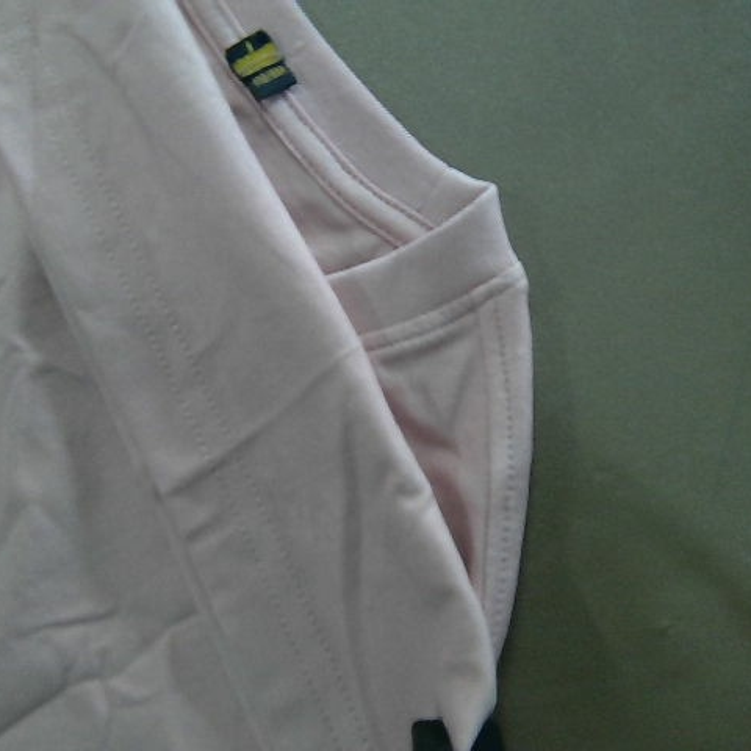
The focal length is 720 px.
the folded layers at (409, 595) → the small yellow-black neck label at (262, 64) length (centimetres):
13.2
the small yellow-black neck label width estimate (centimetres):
1.2
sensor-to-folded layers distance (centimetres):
15.9
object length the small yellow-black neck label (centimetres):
1.7
